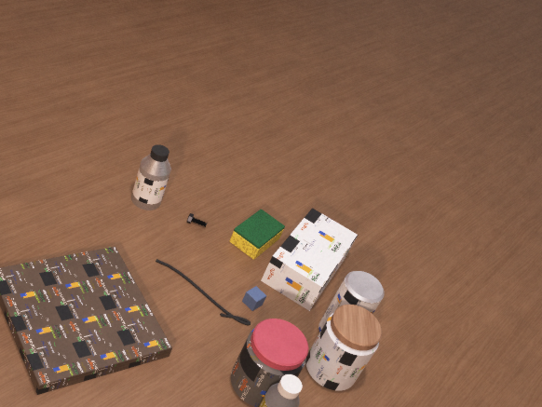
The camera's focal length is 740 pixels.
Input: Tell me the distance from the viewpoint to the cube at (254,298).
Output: Approx. 1.18 meters
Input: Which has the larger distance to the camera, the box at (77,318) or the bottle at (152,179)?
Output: The bottle
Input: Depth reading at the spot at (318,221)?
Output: Approx. 1.33 meters
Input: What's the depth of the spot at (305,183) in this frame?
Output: Approx. 1.51 meters
